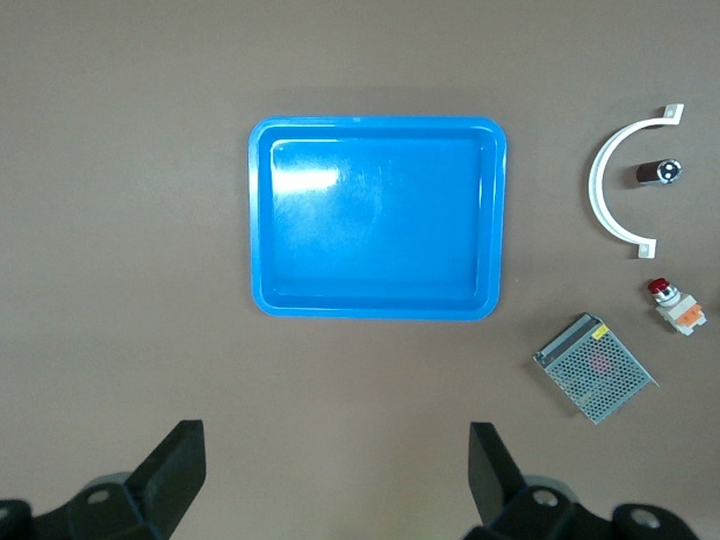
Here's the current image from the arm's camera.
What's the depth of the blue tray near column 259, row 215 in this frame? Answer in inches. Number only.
23.8

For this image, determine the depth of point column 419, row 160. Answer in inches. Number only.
23.9

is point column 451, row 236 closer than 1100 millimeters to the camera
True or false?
true

